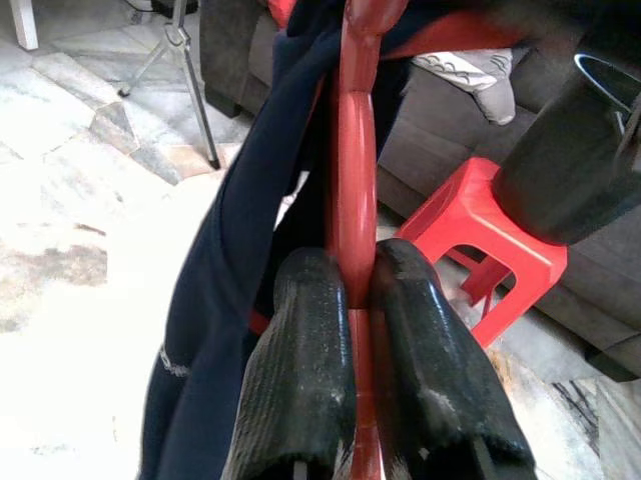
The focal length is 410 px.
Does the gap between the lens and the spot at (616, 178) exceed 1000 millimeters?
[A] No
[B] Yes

A

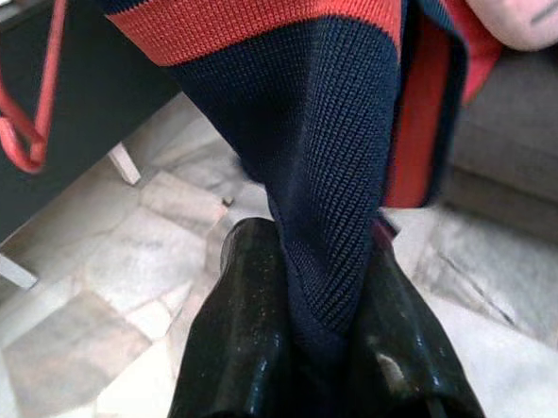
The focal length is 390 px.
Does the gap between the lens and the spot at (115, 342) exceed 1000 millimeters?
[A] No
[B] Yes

A

